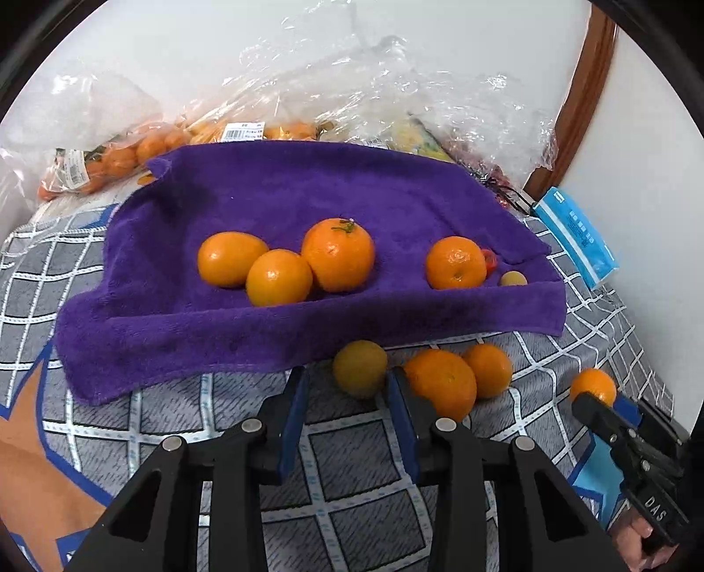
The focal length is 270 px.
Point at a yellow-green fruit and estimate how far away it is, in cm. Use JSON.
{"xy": [360, 368], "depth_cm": 11.4}
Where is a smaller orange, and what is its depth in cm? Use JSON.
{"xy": [489, 370], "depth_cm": 13.0}
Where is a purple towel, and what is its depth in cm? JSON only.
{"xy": [308, 194], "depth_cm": 22.9}
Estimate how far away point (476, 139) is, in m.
0.29
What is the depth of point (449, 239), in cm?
16.7
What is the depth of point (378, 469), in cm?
10.8
